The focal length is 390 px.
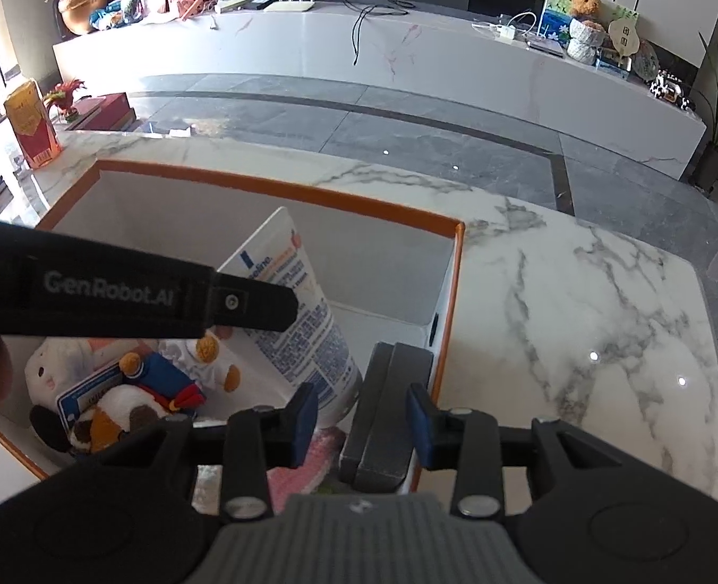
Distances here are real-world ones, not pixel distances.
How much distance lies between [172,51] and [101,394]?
193.0 cm

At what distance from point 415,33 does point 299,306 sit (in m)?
1.486

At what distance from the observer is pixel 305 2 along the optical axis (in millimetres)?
1355

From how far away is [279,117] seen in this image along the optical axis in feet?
4.297

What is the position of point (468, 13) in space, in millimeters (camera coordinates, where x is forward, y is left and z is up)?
(1365, -469, 1208)

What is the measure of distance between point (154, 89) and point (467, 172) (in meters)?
1.496

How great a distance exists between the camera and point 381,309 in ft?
1.024

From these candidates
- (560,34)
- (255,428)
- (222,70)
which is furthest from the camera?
(222,70)

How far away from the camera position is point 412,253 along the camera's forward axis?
0.832ft

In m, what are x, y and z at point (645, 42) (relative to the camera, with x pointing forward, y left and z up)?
(1.084, -1.192, 1.053)

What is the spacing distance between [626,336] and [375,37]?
1435 millimetres

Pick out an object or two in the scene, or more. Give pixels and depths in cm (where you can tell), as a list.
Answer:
- white lotion tube (309,349): 17.1 cm
- dark grey flat case (389,413)
- marble table (582,312): 33.3 cm
- orange-rimmed white box (284,190): 24.4 cm

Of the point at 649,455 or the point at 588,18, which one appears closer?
the point at 649,455

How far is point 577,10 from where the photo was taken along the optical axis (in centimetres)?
107.6

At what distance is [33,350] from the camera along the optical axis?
0.234 metres

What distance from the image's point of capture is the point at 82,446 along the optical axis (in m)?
0.181

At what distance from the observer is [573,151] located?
4.223ft

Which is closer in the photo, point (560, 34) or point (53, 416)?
point (53, 416)
